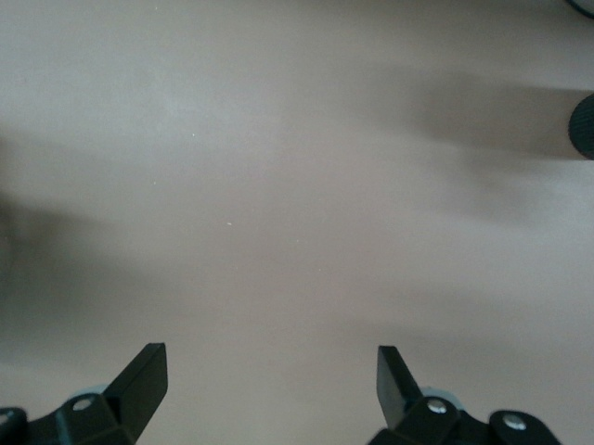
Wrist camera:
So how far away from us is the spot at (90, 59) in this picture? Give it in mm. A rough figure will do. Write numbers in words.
Five hundred thirty-seven millimetres.
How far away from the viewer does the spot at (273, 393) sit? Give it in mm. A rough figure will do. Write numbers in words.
Five hundred seventy-nine millimetres.
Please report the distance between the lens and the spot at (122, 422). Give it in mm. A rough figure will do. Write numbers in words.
One hundred fourteen millimetres.
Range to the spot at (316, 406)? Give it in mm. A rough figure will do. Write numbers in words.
Five hundred seventy-six millimetres.
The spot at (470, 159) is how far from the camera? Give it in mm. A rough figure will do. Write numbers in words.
Five hundred nineteen millimetres.
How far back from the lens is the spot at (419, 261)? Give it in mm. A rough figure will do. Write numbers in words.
Five hundred forty millimetres.
